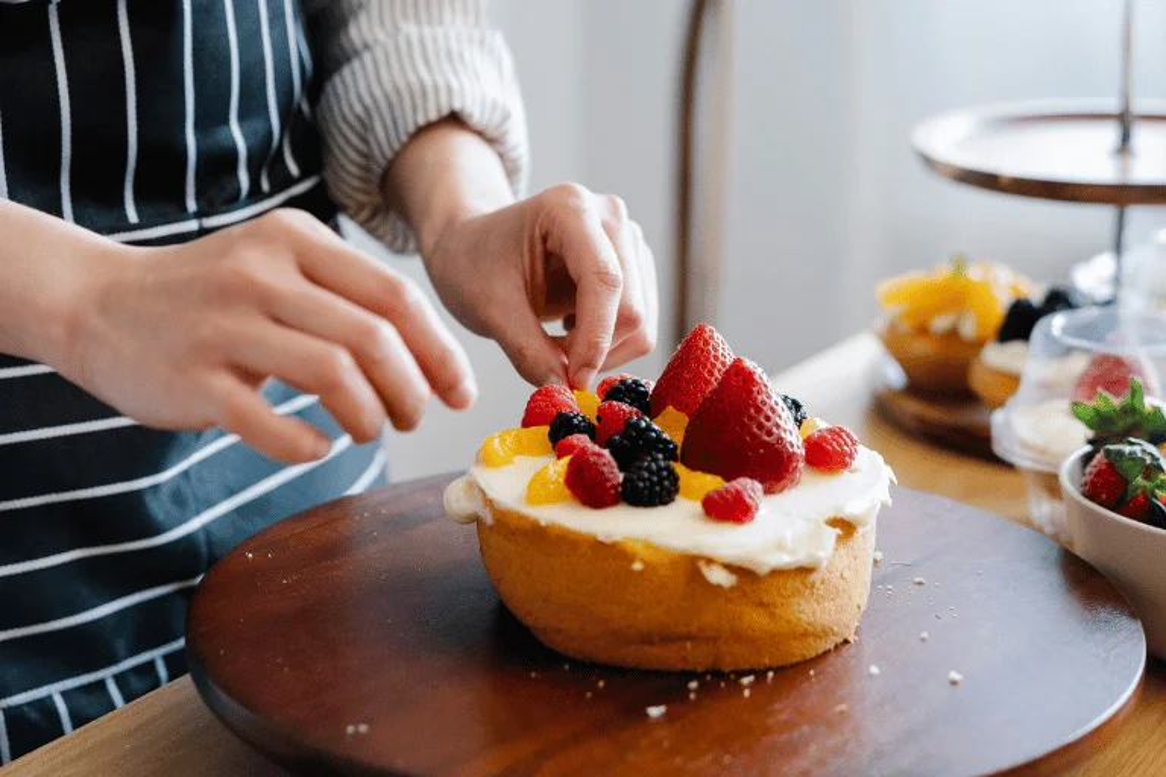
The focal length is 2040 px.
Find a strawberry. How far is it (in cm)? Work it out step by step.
Location: (746, 431)
Opposite edges: (714, 389), (787, 487)
Apparent size = √((787 - 714)² + (487 - 389)²) = 122 px
True size ≈ 4.3 cm
Depth = focal length × true size / apparent size = 2040 × 4.3 / 122 = 71.9 cm
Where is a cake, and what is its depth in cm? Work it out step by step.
Location: (679, 519)
Opposite edges: (445, 501), (873, 531)
Apparent size = √((873 - 445)² + (531 - 501)²) = 429 px
True size ≈ 14.8 cm
Depth = focal length × true size / apparent size = 2040 × 14.8 / 429 = 70.4 cm
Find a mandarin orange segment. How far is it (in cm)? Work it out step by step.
Location: (515, 445)
Opposite edges: (479, 454), (548, 437)
Apparent size = √((548 - 479)² + (454 - 437)²) = 71 px
True size ≈ 2.6 cm
Depth = focal length × true size / apparent size = 2040 × 2.6 / 71 = 74.7 cm
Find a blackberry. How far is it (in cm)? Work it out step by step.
Location: (639, 443)
Opposite edges: (608, 445), (673, 442)
Apparent size = √((673 - 608)² + (445 - 442)²) = 65 px
True size ≈ 2.3 cm
Depth = focal length × true size / apparent size = 2040 × 2.3 / 65 = 72.2 cm
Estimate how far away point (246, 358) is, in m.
0.613
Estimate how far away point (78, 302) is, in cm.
63.8
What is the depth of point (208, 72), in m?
0.841
